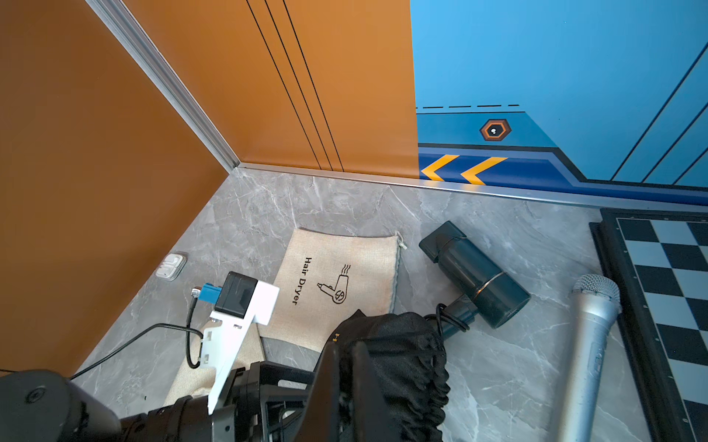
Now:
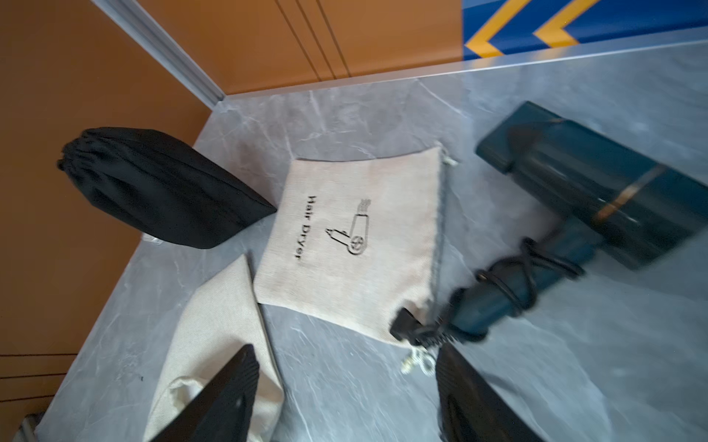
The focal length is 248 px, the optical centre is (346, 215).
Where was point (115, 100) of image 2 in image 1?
[156, 160]
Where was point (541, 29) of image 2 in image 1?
[465, 172]
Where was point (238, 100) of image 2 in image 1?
[253, 170]
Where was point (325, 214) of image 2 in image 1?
[317, 272]
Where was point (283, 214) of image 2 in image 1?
[285, 268]
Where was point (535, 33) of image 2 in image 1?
[462, 174]
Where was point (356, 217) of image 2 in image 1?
[340, 276]
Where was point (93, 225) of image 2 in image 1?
[113, 258]
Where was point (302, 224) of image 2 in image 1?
[299, 278]
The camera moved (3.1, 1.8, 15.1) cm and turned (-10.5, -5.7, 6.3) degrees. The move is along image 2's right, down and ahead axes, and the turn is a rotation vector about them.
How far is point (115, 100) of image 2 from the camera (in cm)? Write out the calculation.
Same point in image 1: (156, 160)
Lens distortion: small, but non-square pixels can throw off triangulation
Depth by eye: about 51.5 cm
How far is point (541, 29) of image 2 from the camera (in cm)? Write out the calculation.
Same point in image 1: (465, 172)
Lens distortion: small, but non-square pixels can throw off triangulation
Depth by eye: about 32.2 cm
